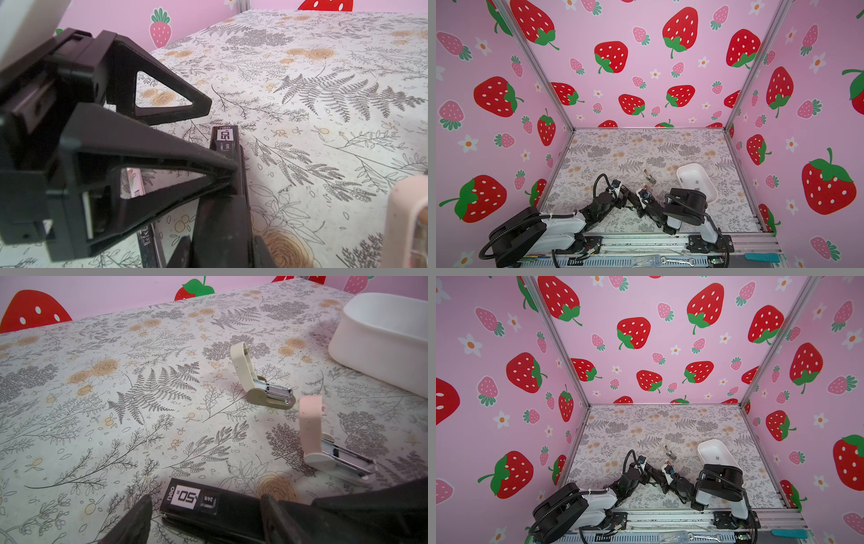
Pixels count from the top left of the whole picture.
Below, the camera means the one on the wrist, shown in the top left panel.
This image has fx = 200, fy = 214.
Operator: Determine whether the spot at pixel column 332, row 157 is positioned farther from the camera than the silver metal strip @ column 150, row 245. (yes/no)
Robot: Yes
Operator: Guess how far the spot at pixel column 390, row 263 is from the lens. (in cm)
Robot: It's roughly 8.0 centimetres from the lens.
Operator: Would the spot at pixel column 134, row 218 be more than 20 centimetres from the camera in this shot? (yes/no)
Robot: No
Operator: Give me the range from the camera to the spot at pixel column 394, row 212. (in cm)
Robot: I'd say 7.7 centimetres.
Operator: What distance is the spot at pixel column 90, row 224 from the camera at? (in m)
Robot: Somewhere near 0.083 metres.
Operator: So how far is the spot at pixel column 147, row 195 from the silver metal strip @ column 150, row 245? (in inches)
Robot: Close to 2.3 inches.
